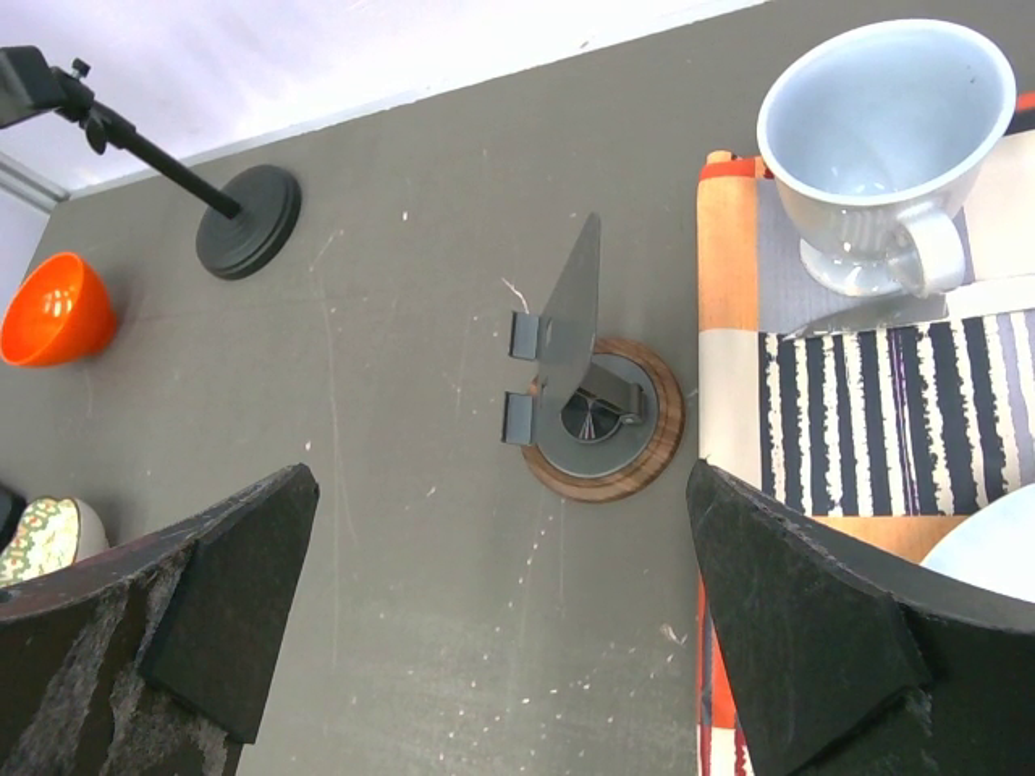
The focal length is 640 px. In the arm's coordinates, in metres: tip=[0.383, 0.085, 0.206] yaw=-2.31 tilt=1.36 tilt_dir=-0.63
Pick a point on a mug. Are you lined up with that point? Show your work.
Mug: at (878, 128)
Going straight down, the gripper lands at: (678, 594)
Offset right in the image ≈ 0.127 m
Offset up in the image ≈ 0.187 m
Image right, in the arm's axes = (cos(yaw), sin(yaw)) = (cos(-2.31), sin(-2.31)) = (-0.674, -0.739)
Image up, in the arm's axes = (-sin(yaw), cos(yaw)) = (0.739, -0.674)
Move = offset right × image right + offset up × image up = 0.127 × (-0.674, -0.739) + 0.187 × (0.739, -0.674) = (0.053, -0.220) m
Target = tip + move = (0.383, 0.085) + (0.053, -0.220) = (0.436, -0.135) m
Length of the move = √(0.053² + (-0.220)²) = 0.226 m
Lined up (within 0.02 m)? 0.226 ≥ 0.02, so no
